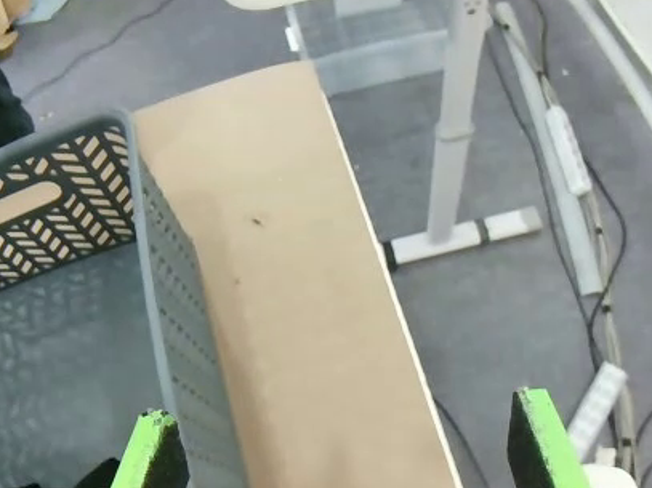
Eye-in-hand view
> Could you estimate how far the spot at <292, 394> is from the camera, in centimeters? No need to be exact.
The camera is separated from the spot at <292, 394> by 35 cm.
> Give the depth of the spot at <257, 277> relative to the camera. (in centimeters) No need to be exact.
The spot at <257, 277> is at a depth of 38 cm.
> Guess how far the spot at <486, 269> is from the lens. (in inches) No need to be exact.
The spot at <486, 269> sits 52 in from the camera.
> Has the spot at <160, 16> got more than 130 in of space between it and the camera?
no
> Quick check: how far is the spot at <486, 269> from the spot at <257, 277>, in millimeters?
A straight line from the spot at <486, 269> to the spot at <257, 277> would be 1023 mm long.
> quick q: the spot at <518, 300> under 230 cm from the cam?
yes
